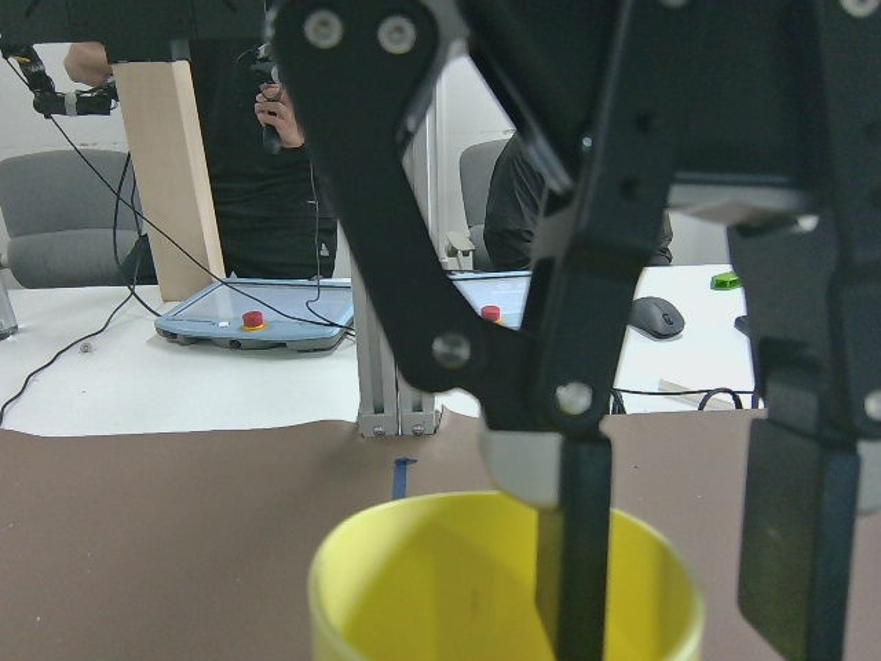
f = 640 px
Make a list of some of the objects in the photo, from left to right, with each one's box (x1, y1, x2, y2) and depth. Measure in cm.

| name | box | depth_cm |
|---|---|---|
| gray office chair | [0, 150, 138, 288] | 205.3 |
| wooden board | [113, 61, 226, 300] | 103.0 |
| blue tablet device | [154, 278, 354, 351] | 101.9 |
| blue tape strip | [391, 457, 417, 500] | 49.9 |
| gray office chair | [460, 139, 508, 271] | 197.4 |
| black computer mouse | [629, 296, 686, 339] | 98.7 |

